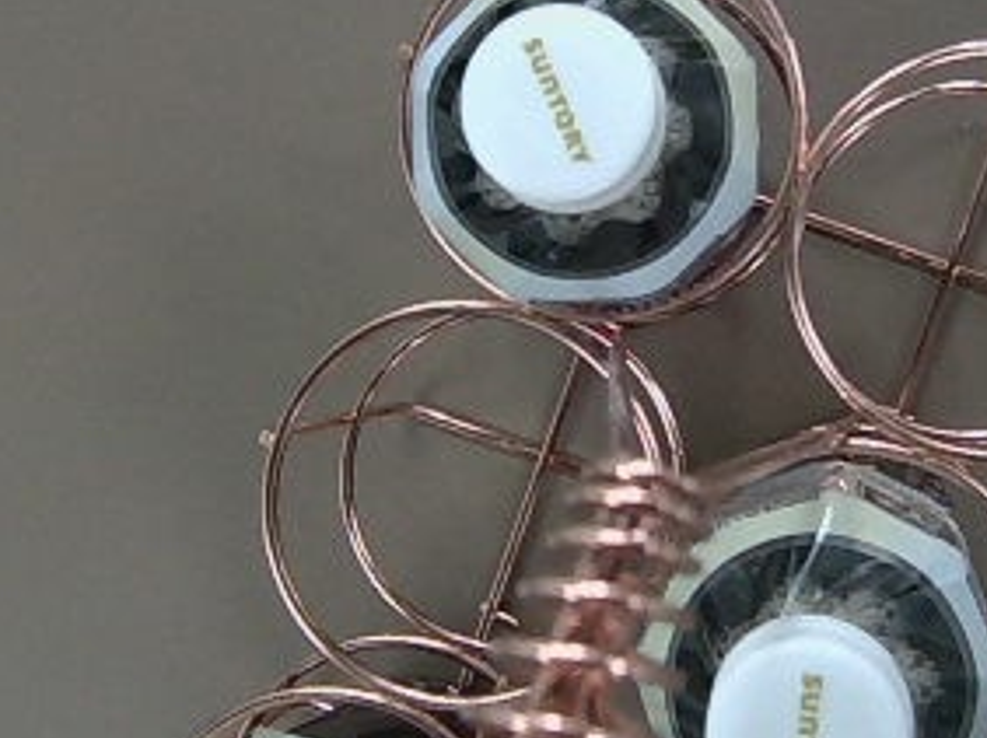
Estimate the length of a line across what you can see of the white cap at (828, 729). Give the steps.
Physical size ≈ 3.3 cm
Edges: (705, 729), (915, 729)
Size in pixels = 915 − 705 = 210 px
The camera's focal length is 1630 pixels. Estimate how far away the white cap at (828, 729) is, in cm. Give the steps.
Depth = focal length × physical size ÷ size in pixels = 1630 × 3.3 ÷ 210 = 25.6 cm
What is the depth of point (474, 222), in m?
0.287
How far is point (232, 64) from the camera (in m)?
0.471
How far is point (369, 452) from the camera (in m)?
0.465
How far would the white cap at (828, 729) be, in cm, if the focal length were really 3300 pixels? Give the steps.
Depth = focal length × physical size ÷ size in pixels = 3300 × 3.3 ÷ 210 = 51.9 cm
